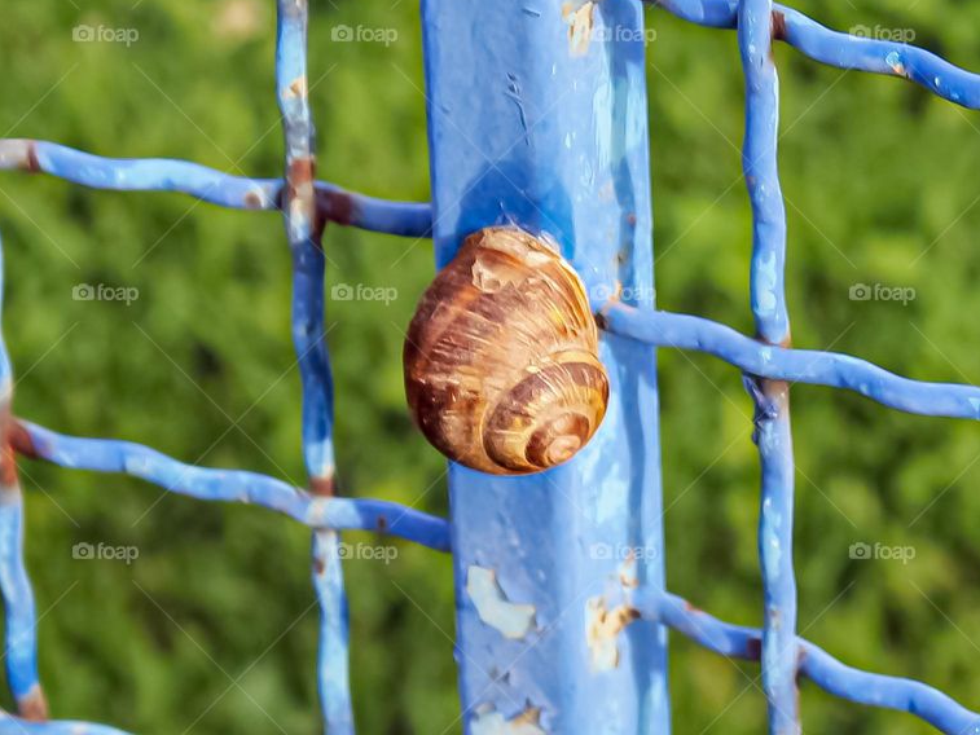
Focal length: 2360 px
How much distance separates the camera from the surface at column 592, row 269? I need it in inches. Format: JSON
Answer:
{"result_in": 13.7}
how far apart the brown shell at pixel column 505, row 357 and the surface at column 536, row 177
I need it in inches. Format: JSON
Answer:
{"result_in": 1.0}
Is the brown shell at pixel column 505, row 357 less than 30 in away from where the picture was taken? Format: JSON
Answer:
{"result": true}
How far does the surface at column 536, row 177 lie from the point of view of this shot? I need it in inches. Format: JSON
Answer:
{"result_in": 13.4}
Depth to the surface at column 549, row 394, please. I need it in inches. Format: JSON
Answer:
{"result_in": 13.1}
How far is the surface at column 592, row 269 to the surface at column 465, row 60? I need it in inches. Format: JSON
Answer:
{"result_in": 1.4}
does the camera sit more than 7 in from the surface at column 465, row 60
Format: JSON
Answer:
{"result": true}
